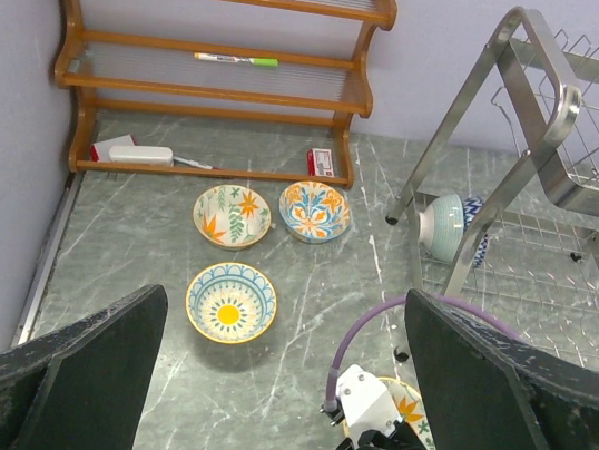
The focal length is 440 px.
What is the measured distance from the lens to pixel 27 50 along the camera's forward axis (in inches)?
21.93

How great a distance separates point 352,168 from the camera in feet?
2.72

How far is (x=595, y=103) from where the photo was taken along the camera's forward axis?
36.00 inches

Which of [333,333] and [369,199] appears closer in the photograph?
[333,333]

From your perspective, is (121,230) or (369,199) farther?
(369,199)

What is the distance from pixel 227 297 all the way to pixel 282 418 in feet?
0.60

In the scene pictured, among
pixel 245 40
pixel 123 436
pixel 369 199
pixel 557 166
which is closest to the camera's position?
pixel 123 436

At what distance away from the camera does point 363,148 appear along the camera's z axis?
3.033ft

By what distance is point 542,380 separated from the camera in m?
0.07

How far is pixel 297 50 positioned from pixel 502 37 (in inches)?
14.61

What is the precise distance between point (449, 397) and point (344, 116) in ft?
2.64

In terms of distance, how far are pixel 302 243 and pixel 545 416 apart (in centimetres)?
67.7

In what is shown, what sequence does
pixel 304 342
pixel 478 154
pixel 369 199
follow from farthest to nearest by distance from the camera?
pixel 478 154
pixel 369 199
pixel 304 342

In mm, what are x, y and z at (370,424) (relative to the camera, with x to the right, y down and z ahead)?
(68, 192, 414)

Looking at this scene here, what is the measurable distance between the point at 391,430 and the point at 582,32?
30.81 inches

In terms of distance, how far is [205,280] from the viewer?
0.61 metres

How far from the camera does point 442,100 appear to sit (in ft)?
2.96

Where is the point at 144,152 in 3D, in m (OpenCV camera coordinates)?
(-0.265, -0.124, 0.739)

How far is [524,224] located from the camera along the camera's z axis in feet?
2.90

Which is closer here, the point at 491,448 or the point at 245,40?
the point at 491,448

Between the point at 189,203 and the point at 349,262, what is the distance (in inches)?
11.38

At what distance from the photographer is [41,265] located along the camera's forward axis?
0.63 m

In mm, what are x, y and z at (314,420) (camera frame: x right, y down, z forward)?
(20, 261, 572)
